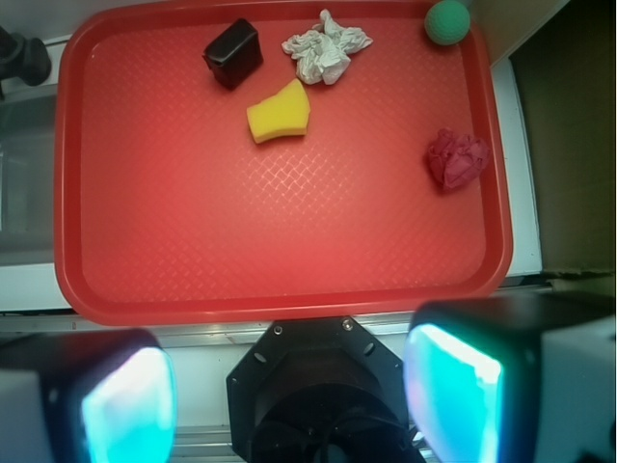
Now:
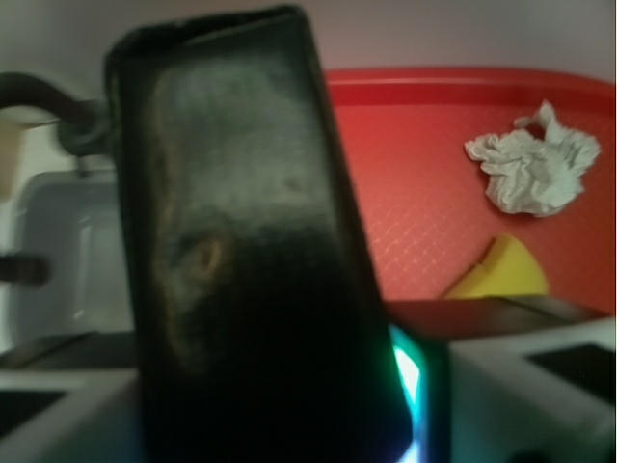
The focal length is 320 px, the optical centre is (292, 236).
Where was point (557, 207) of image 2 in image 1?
[329, 68]
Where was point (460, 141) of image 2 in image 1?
[280, 43]
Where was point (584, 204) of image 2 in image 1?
[362, 76]
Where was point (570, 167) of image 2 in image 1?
[337, 43]
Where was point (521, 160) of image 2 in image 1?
[311, 46]
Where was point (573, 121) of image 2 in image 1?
[354, 24]
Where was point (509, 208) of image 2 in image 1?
[308, 79]
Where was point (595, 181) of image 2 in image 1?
[369, 61]
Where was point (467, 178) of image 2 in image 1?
[284, 66]
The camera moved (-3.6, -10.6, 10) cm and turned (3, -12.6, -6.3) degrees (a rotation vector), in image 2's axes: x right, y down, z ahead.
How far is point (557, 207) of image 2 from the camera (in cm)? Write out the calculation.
Match in image 1: (329, 68)
Lens distortion: too large to triangulate
Depth ≈ 15.6 cm
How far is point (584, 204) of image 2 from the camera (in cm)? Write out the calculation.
Match in image 1: (362, 76)
Lens distortion: too large to triangulate
Depth ≈ 18.3 cm
